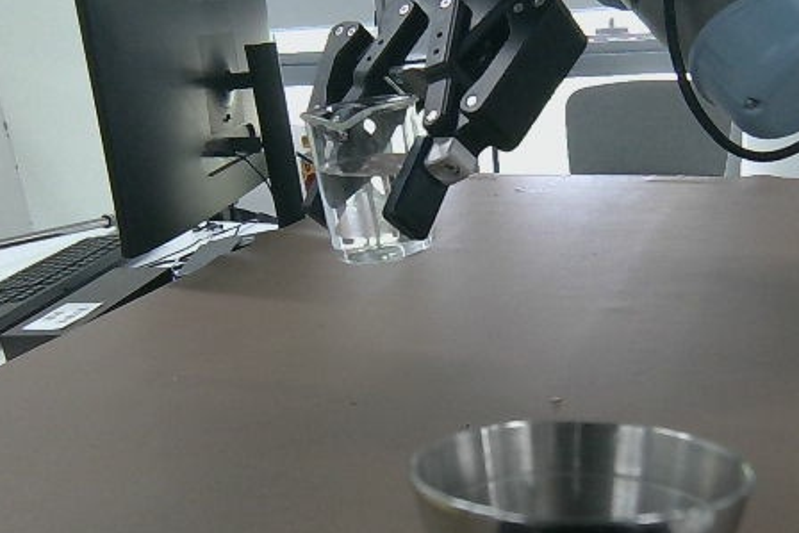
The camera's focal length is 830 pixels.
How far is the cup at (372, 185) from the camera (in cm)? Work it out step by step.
True size: about 6.7 cm
Edge pixels: (357, 103), (386, 261)
Apparent size = sqrt((386 - 357)^2 + (261 - 103)^2) = 161 px
Depth = focal length * true size / apparent size = 830 * 6.7 / 161 = 34.5 cm
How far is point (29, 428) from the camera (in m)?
0.602
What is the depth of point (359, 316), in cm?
77.7
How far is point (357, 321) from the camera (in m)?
0.762
